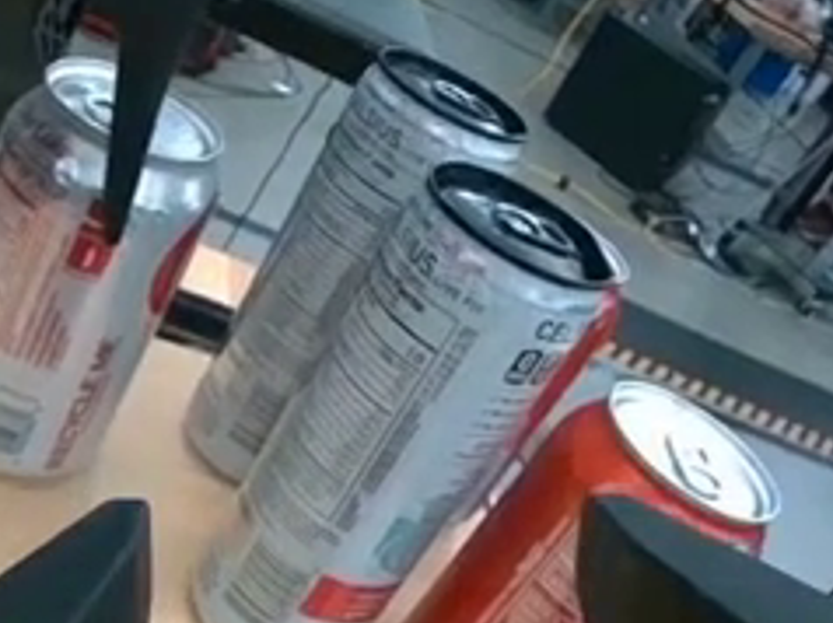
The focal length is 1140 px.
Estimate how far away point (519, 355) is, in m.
0.290
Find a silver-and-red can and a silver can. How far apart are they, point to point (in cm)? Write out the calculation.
Silver-and-red can: pixel (477, 302), depth ≈ 28.5 cm
Silver can: pixel (425, 120), depth ≈ 36.0 cm
Offset across the image ≈ 6.0 cm
Depth offset = 36.0 − 28.5 = 7.5 cm
Straight-line distance = √(offset across the image² + depth offset²) = √(6.0² + 7.5²) = 9.6 cm
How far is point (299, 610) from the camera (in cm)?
33.3
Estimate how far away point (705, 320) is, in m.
3.597
